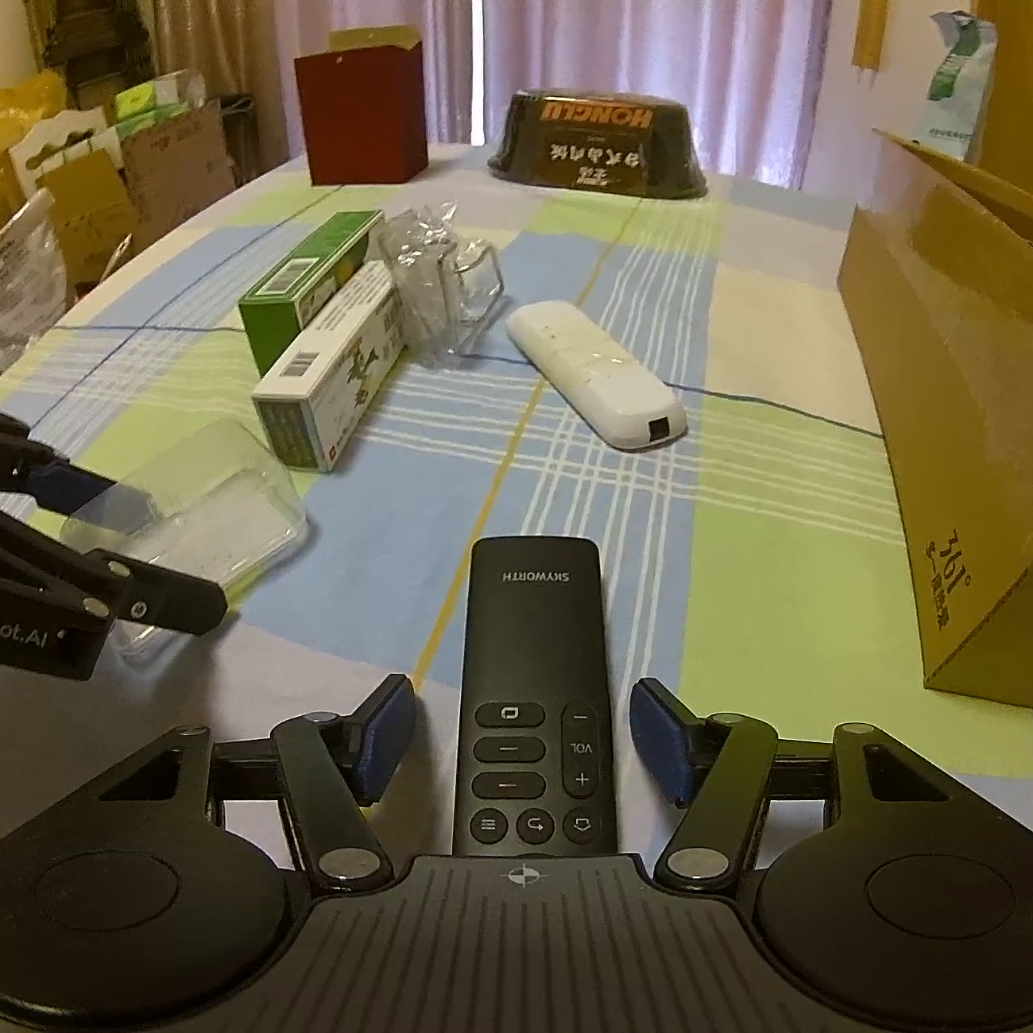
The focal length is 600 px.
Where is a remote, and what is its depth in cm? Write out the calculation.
Position in the image: (535, 722)
Opposite edges: (462, 696), (609, 696)
Span in the image = 609 − 462 = 147 px
Real span ≈ 3.8 cm
Distance = focal length × real span ÷ span in the image = 600 × 3.8 ÷ 147 = 15.5 cm
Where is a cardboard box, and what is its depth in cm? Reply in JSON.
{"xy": [292, 292], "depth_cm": 22.6}
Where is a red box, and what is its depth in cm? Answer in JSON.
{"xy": [363, 113], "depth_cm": 42.5}
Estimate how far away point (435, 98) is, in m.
1.18
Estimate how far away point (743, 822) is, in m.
0.06
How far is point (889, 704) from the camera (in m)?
0.16
